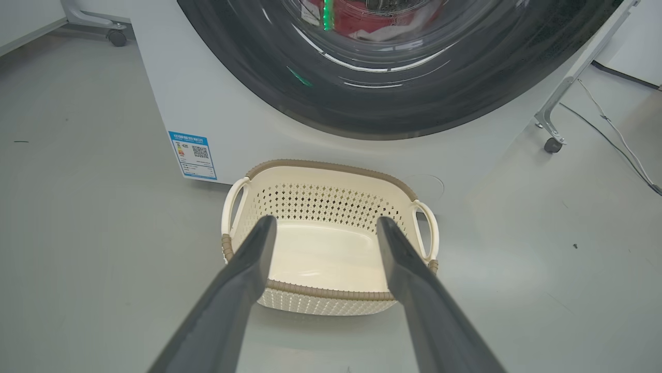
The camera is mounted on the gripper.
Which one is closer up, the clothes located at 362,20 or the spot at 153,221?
the clothes located at 362,20

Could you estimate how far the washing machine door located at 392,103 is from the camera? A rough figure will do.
about 29 cm

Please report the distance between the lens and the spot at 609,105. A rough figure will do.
about 132 cm

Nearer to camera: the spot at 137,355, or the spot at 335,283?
the spot at 137,355

